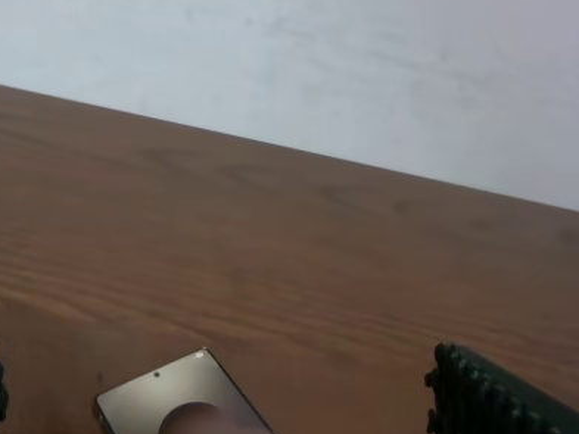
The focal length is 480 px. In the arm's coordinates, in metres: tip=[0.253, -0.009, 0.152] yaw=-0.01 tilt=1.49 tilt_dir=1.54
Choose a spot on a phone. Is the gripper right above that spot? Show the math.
Phone: pixel (177, 418)
Spot straight below the gripper: below the picture
Error right in the picture ≈ 0.011 m
Error up in the picture ≈ 0.096 m
Picture right, in the arm's axes = (cos(yaw), sin(yaw)) = (cos(-0.01), sin(-0.01)) = (1.000, -0.010)
Picture up, in the arm's axes = (-sin(yaw), cos(yaw)) = (0.010, 1.000)
Move = error right · picture right + error up · picture up = 0.011 · (1.000, -0.010) + 0.096 · (0.010, 1.000) = (0.012, 0.096) m
Target = tip + move = (0.253, -0.009) + (0.012, 0.096) = (0.265, 0.087) m
Length of the move = √(0.012² + 0.096²) = 0.097 m
Lined up (within 0.02 m)? 0.097 ≥ 0.02, so no
